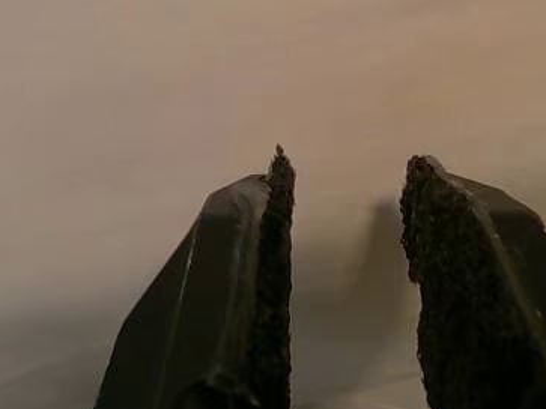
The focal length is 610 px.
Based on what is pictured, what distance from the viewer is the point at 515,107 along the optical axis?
0.408 feet

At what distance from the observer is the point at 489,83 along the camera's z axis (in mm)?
126

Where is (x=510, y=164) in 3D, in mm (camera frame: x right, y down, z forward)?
(49, -8, 124)

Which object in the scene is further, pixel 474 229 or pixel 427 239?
pixel 427 239

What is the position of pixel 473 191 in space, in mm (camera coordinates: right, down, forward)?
(27, -2, 83)

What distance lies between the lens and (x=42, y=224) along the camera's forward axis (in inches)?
5.16

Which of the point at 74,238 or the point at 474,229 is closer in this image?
the point at 474,229

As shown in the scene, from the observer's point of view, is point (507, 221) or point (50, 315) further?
point (50, 315)

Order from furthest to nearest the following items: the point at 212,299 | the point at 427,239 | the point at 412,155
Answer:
the point at 412,155, the point at 427,239, the point at 212,299

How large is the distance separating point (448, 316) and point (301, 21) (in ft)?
0.259

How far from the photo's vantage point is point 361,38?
0.132m

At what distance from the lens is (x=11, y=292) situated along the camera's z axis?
0.441ft

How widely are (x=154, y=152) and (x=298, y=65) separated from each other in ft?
0.120

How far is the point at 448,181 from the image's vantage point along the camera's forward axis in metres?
0.090

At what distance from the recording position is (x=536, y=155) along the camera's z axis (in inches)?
4.90

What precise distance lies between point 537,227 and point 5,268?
0.107 m

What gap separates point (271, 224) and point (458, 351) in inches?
1.12

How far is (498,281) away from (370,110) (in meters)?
0.064

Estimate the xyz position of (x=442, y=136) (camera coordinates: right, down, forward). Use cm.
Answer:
(3.5, -1.4, 12.4)

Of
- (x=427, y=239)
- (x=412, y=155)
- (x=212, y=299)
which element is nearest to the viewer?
(x=212, y=299)

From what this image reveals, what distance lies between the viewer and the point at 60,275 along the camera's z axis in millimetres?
132

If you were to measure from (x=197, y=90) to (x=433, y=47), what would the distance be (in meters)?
0.052

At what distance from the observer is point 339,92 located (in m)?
0.128
